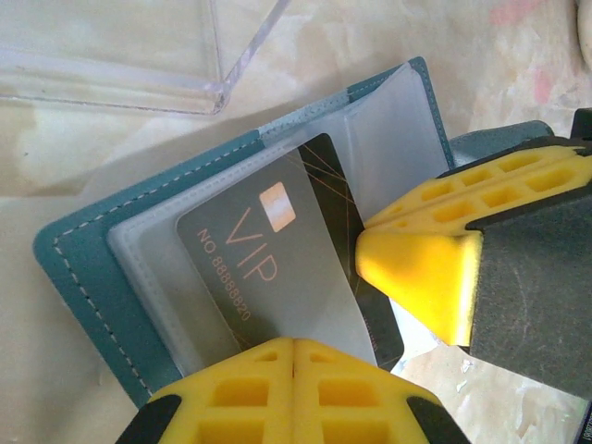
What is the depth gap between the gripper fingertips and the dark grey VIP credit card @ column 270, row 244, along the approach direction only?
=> 13 millimetres
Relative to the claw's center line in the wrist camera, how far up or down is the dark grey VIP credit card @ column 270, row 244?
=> up by 26 millimetres
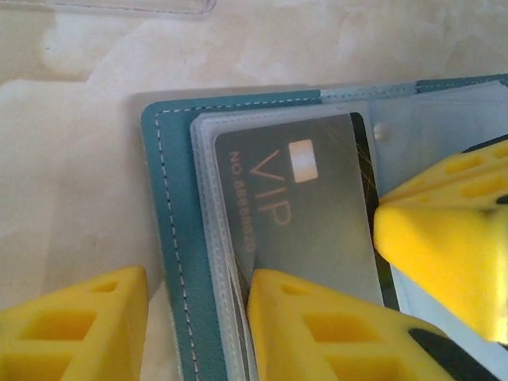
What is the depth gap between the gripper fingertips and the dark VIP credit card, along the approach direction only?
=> 21 millimetres
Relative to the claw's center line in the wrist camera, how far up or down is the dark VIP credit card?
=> up by 15 millimetres
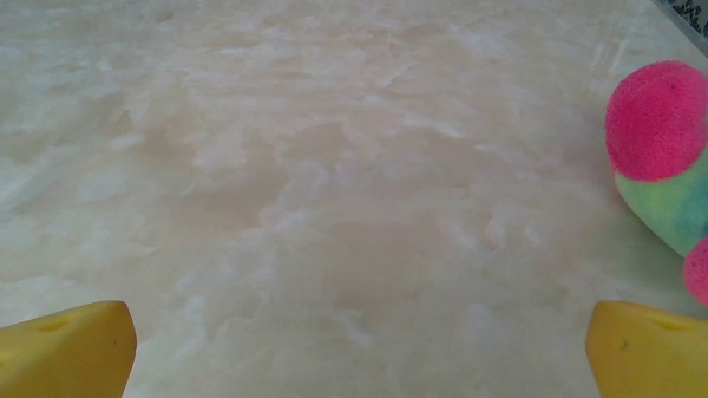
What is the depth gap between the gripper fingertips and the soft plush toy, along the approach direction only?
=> 90 millimetres
